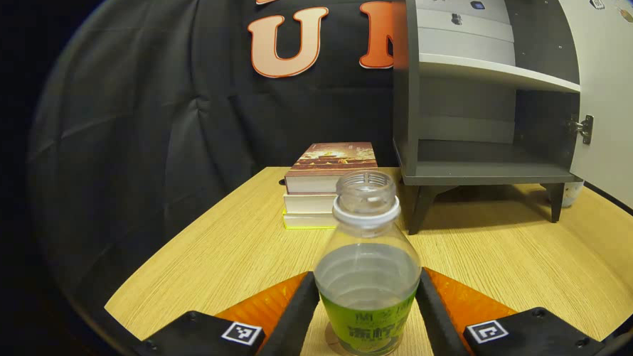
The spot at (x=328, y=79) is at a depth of 27 in.
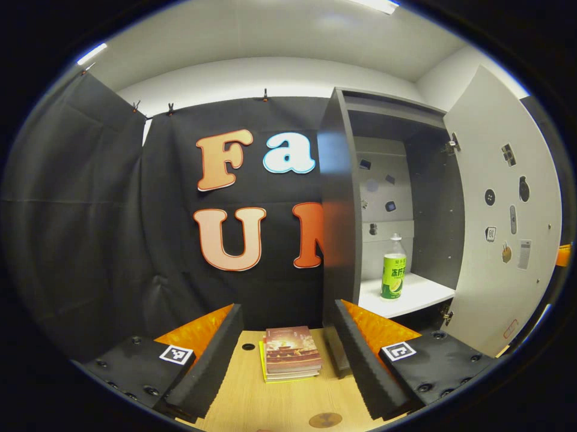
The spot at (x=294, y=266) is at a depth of 9 in.
